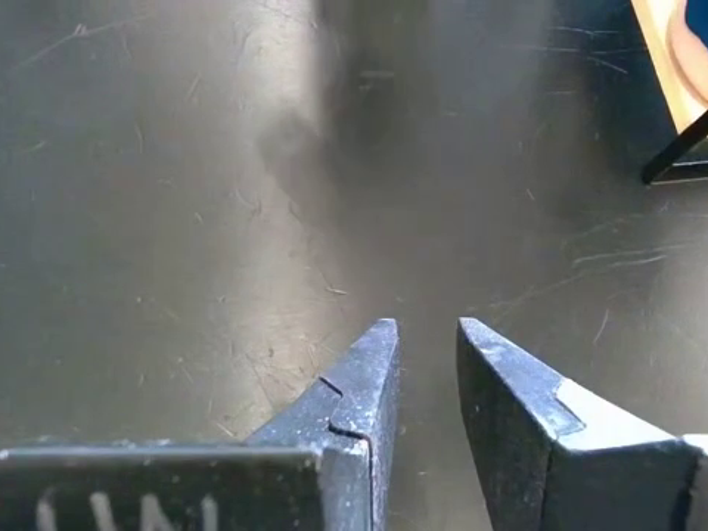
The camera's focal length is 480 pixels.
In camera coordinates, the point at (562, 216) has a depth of 257 millimeters.
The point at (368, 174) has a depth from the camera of 269 millimeters.
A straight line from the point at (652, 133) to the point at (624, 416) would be 272 millimeters long.
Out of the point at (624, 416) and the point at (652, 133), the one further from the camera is the point at (652, 133).
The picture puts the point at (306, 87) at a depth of 289 millimeters.
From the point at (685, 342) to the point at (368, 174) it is 191 millimeters.
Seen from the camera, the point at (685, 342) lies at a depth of 232 millimeters.
